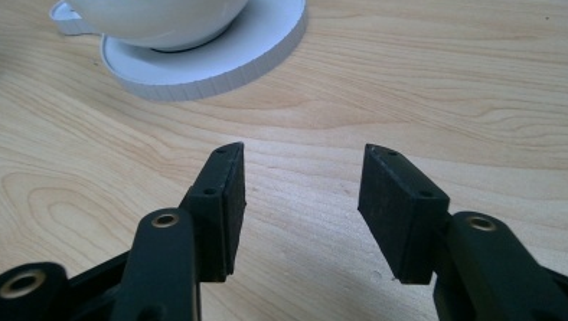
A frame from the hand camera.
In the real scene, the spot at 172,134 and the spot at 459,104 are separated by 17.1 centimetres, point to point.
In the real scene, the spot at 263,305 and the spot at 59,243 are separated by 11.6 centimetres, point to point.
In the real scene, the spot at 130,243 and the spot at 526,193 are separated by 19.1 centimetres, point to point.
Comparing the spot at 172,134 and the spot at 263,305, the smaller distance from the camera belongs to the spot at 263,305.
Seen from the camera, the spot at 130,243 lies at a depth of 15.7 centimetres.
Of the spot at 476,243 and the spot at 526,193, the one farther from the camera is the spot at 526,193.
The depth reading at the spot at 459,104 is 17.8 centimetres.
